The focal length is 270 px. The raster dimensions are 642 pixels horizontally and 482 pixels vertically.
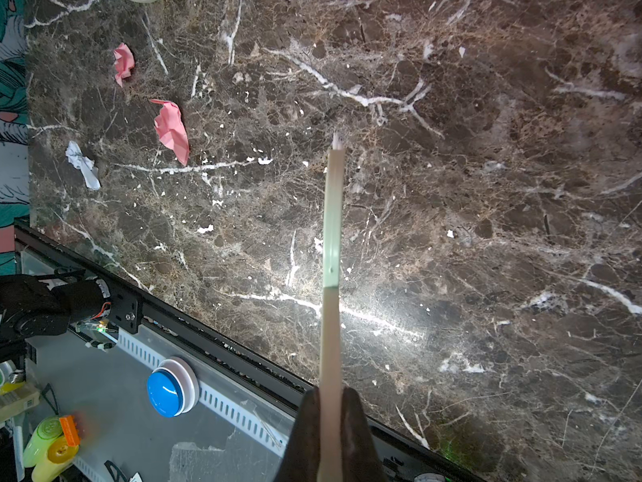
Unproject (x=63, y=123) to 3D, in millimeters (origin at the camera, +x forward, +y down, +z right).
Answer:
(504, -197, -462)

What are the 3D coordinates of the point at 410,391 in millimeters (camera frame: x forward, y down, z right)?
(304, 162, 103)

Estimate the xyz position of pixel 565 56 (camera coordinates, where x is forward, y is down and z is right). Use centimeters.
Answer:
(22.3, -14.3, 20.2)

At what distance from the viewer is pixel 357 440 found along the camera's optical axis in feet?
0.225

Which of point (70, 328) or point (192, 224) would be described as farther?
point (70, 328)

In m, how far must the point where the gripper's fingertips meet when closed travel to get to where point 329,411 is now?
0.013

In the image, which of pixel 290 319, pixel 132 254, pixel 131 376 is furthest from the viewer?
pixel 131 376

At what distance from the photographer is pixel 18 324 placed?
375 mm

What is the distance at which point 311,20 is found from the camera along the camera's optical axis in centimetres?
30.5

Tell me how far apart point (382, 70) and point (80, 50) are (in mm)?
505

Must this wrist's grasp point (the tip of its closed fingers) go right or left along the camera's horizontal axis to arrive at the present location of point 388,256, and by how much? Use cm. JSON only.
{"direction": "right", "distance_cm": 7.4}

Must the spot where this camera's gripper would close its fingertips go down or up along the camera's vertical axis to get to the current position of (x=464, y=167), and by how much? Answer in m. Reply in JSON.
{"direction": "up", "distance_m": 0.120}

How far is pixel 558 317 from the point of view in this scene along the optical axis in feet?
0.794

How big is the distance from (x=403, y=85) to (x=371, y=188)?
99mm

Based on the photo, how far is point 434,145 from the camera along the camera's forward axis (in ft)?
0.882

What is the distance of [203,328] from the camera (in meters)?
0.424

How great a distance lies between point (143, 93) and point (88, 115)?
0.464 ft

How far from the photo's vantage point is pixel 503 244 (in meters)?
0.254

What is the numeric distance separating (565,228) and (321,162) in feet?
0.800

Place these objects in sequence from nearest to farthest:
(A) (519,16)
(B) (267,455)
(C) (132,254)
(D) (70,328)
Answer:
1. (A) (519,16)
2. (B) (267,455)
3. (C) (132,254)
4. (D) (70,328)

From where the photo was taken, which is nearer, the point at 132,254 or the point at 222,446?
the point at 222,446

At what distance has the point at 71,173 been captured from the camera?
512mm

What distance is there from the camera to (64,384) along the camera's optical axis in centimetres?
61.2

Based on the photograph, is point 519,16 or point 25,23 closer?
point 519,16

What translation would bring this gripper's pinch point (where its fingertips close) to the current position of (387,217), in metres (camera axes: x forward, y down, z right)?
(0.202, -0.076, 0.071)

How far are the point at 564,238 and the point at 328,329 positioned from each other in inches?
9.96

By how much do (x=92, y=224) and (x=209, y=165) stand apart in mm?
296
